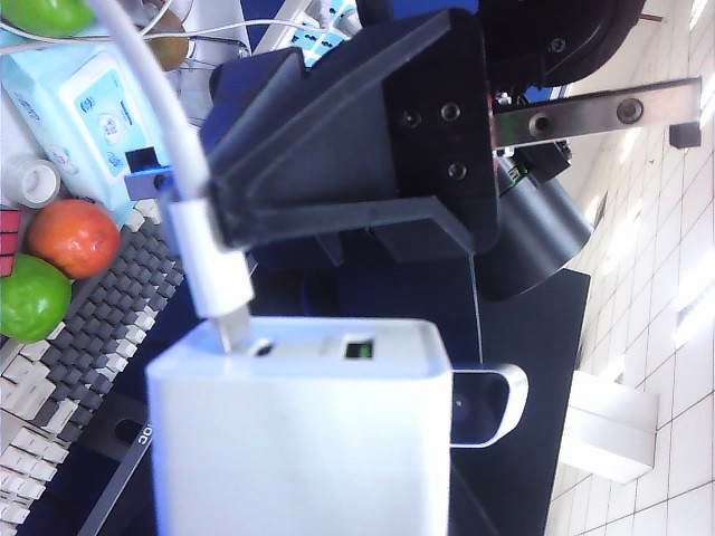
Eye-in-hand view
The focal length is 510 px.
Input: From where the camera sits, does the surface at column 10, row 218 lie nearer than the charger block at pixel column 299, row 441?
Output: no
